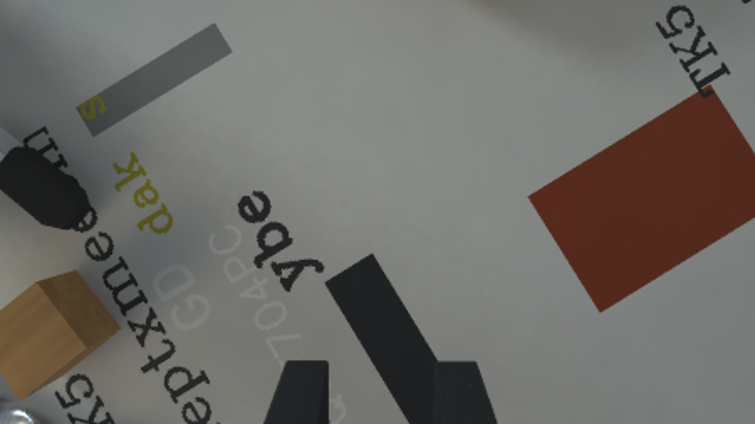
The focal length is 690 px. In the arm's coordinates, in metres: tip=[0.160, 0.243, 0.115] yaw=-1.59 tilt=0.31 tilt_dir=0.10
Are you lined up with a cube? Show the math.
Cube: at (46, 332)
Where the gripper would land: (394, 292)
Offset right in the image ≈ -0.103 m
Offset up in the image ≈ -0.009 m
Image right, in the arm's axes = (cos(yaw), sin(yaw)) = (cos(-1.59), sin(-1.59)) = (-0.019, -1.000)
Image up, in the arm's axes = (-sin(yaw), cos(yaw)) = (1.000, -0.019)
Move = offset right × image right + offset up × image up = -0.103 × (-0.019, -1.000) + (-0.009) × (1.000, -0.019) = (-0.007, 0.103) m
Target = tip + move = (0.160, 0.243) + (-0.007, 0.103) = (0.153, 0.346) m
Distance to move = √((-0.007)² + 0.103²) = 0.103 m
Lined up (within 0.02 m)? 0.103 ≥ 0.02, so no
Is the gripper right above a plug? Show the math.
Plug: at (27, 176)
Where the gripper would land: (394, 292)
Offset right in the image ≈ -0.116 m
Offset up in the image ≈ 0.037 m
Image right, in the arm's axes = (cos(yaw), sin(yaw)) = (cos(-1.59), sin(-1.59)) = (-0.019, -1.000)
Image up, in the arm's axes = (-sin(yaw), cos(yaw)) = (1.000, -0.019)
Move = offset right × image right + offset up × image up = -0.116 × (-0.019, -1.000) + 0.037 × (1.000, -0.019) = (0.039, 0.115) m
Target = tip + move = (0.160, 0.243) + (0.039, 0.115) = (0.199, 0.358) m
Distance to move = √(0.039² + 0.115²) = 0.121 m
Lined up (within 0.02 m)? 0.121 ≥ 0.02, so no
